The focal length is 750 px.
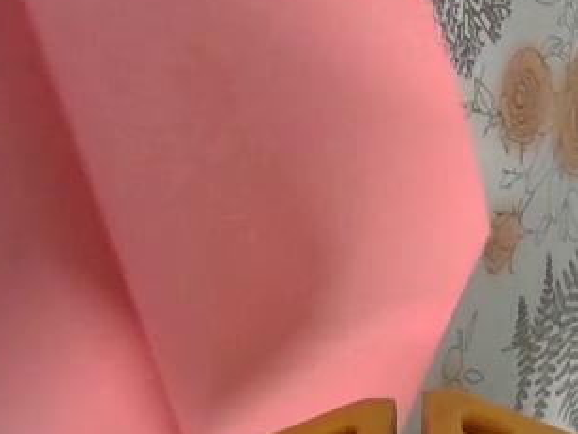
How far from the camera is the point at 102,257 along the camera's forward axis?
0.111 m

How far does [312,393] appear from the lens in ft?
0.408

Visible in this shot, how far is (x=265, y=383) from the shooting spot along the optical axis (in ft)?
0.397

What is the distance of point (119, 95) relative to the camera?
0.332ft

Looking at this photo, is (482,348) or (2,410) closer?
(2,410)

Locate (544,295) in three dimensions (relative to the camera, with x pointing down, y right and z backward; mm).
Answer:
(25, 80, -227)

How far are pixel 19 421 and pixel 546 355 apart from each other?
177mm

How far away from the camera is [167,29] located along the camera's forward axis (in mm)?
100

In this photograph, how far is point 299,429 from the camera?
84 mm

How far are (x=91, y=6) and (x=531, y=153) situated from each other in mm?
142

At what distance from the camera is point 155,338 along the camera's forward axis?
11.5 centimetres

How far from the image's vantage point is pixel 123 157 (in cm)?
10.4

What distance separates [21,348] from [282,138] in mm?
44

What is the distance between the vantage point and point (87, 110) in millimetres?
101

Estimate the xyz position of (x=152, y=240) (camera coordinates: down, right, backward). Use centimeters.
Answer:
(0.3, -1.9, -11.0)

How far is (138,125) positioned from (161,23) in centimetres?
1.4

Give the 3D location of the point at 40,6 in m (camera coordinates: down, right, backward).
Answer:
(-0.026, -0.030, -0.095)

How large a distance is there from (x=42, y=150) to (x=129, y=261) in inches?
0.78

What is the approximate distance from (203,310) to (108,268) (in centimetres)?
1.5

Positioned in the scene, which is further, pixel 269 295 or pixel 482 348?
pixel 482 348
